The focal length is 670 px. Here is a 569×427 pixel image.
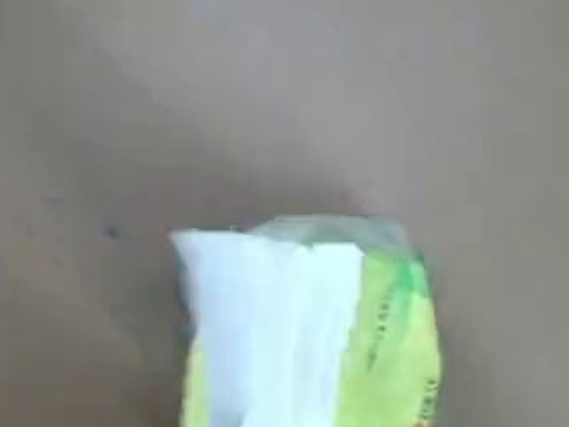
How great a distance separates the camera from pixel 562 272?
12.89 inches

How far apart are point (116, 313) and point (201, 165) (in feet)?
0.284

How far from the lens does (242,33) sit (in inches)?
12.75

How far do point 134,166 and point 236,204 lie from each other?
0.175ft

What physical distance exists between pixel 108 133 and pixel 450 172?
0.546 feet

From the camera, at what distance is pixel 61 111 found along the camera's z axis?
0.328 meters

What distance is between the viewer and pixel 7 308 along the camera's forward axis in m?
0.335

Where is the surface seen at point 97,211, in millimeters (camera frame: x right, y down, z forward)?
(-93, -1, 331)

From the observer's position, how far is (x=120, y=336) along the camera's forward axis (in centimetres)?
33.4

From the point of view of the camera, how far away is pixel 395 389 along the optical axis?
0.951ft

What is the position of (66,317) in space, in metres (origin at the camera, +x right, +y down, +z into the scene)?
(-0.111, 0.053, 0.335)

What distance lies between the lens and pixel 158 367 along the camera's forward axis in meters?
0.335

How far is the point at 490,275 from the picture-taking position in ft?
1.077

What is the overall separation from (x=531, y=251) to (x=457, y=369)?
0.068 meters
